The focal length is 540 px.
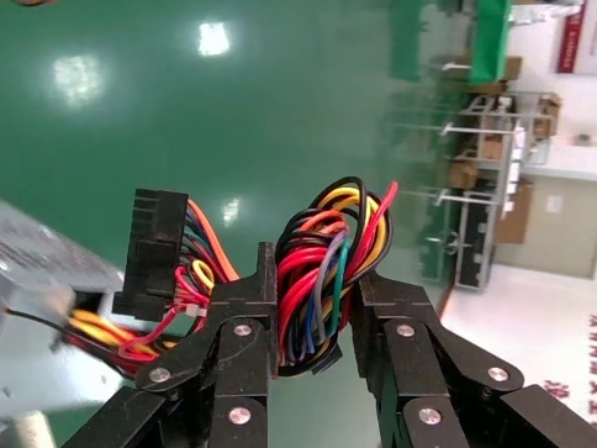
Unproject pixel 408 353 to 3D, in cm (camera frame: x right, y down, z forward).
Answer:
(2.2, 2.6, 10.8)

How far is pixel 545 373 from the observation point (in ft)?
15.873

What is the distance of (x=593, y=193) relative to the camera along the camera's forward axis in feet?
17.652

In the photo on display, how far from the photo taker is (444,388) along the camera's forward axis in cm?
9.7

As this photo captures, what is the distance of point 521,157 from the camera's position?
498.2 centimetres

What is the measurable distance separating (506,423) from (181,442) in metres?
0.061

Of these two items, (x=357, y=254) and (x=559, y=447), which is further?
(x=357, y=254)

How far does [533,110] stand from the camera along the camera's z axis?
520.3 centimetres

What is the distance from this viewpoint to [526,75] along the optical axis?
5385 mm

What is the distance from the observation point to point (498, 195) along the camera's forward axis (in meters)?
5.151

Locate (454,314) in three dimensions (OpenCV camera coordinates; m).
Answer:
(1.622, 0.945, 5.630)

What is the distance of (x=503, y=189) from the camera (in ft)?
16.683

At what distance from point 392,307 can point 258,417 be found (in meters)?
0.049

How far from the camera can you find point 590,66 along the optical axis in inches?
203.05

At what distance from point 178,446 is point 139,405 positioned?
0.048 feet

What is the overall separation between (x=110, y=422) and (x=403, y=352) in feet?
0.188

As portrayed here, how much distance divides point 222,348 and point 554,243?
621.1 cm

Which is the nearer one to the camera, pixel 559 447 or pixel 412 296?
pixel 559 447

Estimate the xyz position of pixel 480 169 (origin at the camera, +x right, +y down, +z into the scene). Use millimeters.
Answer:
(1754, -518, 5312)
